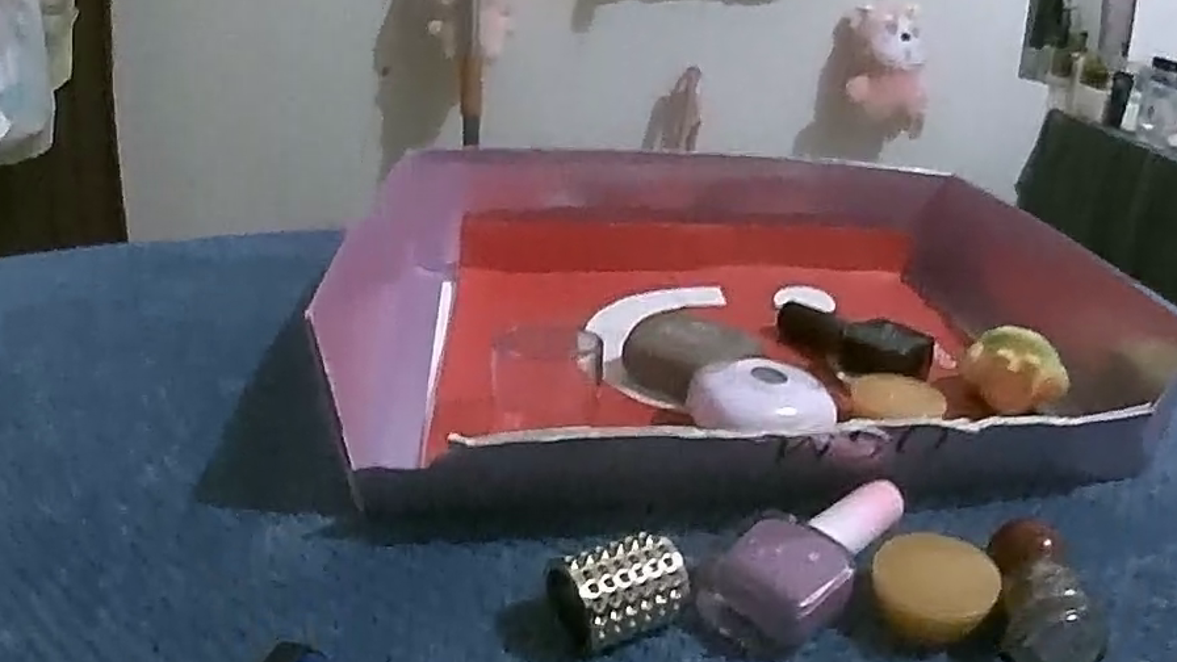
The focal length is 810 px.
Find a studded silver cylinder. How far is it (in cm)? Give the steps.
Location: (621, 591)
Opposite edges: (601, 544), (638, 638)
Span in the image = √((638 − 601)² + (638 − 544)²) = 101 px
Actual span ≈ 2.6 cm
Distance from the camera = focal length × actual span / span in the image = 810 × 2.6 / 101 = 20.9 cm
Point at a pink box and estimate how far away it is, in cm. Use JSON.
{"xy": [1039, 464], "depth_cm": 27.4}
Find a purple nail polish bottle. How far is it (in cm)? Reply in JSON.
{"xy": [790, 591], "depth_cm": 20.5}
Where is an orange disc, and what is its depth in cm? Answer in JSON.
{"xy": [937, 591], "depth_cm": 20.9}
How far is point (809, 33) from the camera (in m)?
1.351
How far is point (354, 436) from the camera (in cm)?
23.8
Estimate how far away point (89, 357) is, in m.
0.318
